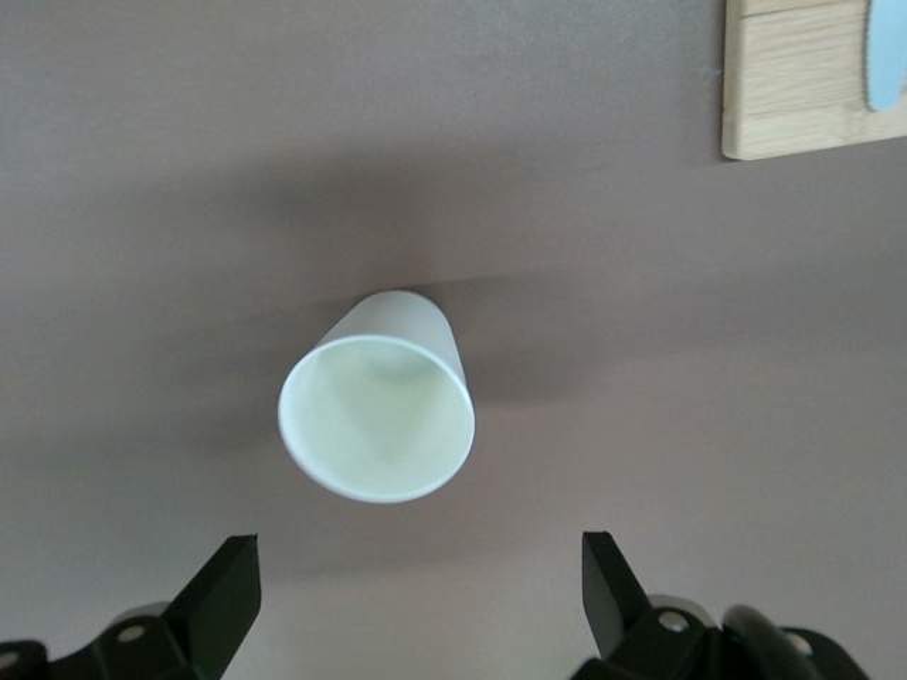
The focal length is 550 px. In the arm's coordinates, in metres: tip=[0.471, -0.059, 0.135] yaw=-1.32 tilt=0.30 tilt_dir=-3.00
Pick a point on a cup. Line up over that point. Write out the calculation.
Cup: pixel (389, 435)
Going straight down, the gripper lands at: (439, 371)
Offset right in the image ≈ -0.023 m
Offset up in the image ≈ -0.020 m
Image right, in the arm's axes = (cos(yaw), sin(yaw)) = (cos(-1.32), sin(-1.32)) = (0.248, -0.969)
Image up, in the arm's axes = (-sin(yaw), cos(yaw)) = (0.969, 0.248)
Move = offset right · image right + offset up · image up = -0.023 · (0.248, -0.969) + (-0.020) · (0.969, 0.248) = (-0.025, 0.017) m
Goal = tip + move = (0.471, -0.059) + (-0.025, 0.017) = (0.446, -0.042) m
Length of the move = √((-0.025)² + 0.017²) = 0.030 m
Lined up before the move (within 0.02 m)? 0.030 ≥ 0.02, so no
